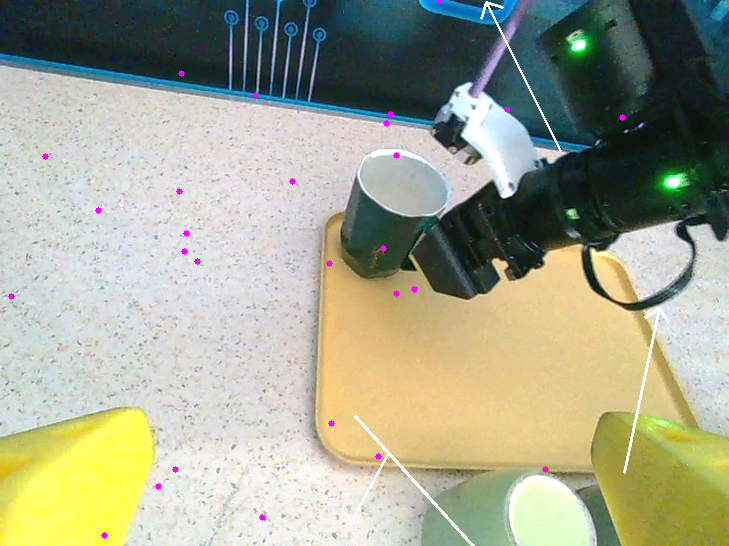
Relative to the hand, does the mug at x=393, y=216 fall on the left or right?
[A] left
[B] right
B
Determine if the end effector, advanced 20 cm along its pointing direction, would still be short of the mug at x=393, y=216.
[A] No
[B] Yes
B
